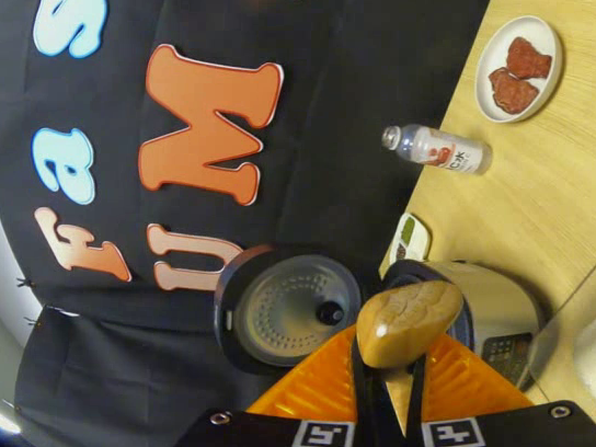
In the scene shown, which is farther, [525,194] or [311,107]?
[311,107]

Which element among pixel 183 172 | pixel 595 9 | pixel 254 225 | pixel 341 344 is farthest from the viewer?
pixel 254 225

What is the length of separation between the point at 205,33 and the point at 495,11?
0.633m

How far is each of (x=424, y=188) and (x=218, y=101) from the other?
21.36 inches

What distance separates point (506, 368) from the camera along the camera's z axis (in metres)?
0.298

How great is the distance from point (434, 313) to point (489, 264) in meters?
0.511

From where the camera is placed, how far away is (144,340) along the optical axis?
1.173 meters

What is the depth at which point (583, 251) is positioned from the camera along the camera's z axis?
330mm

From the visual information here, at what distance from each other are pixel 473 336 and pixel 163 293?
1061 mm

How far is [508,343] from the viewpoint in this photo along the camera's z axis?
0.978 ft

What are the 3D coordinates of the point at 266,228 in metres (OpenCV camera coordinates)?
(-0.085, 0.017, 0.942)

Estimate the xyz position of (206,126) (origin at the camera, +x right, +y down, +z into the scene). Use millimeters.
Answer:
(-216, -237, 746)

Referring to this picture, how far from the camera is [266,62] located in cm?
65.6

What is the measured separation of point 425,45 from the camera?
0.620 metres

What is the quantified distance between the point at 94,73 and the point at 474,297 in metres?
0.890

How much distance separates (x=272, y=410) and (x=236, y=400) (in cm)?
109.0

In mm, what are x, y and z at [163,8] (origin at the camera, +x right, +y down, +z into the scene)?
(-324, -484, 569)

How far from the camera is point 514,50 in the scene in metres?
0.449

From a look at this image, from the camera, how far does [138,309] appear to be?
1178 millimetres

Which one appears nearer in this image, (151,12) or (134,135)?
(151,12)

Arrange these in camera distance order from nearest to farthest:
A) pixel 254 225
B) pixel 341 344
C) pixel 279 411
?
1. pixel 279 411
2. pixel 341 344
3. pixel 254 225

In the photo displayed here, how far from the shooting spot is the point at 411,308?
0.108 m
